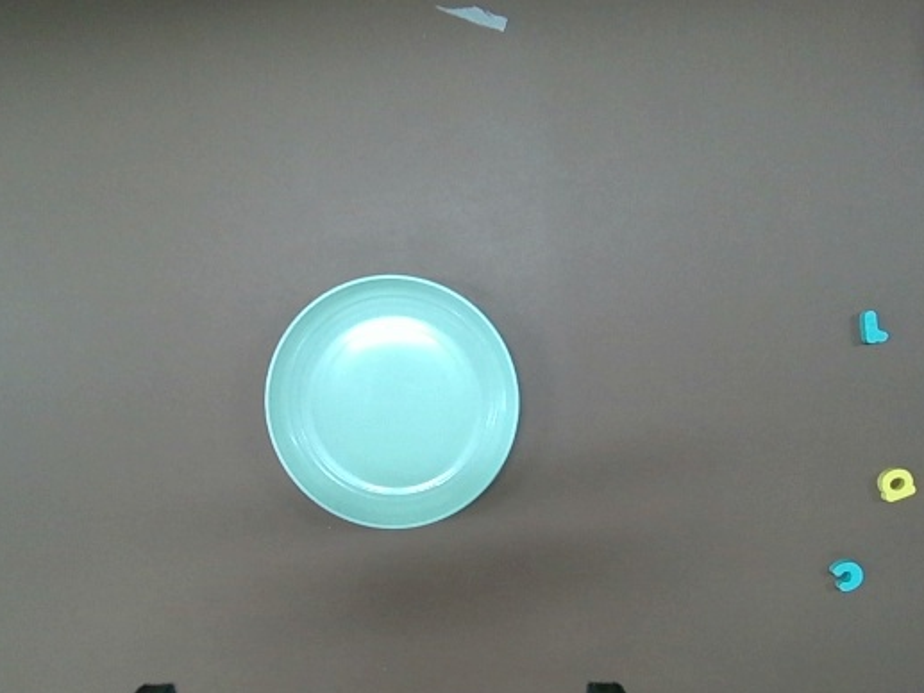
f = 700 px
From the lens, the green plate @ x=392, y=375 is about 547 mm away.
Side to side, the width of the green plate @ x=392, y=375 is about 197 mm.
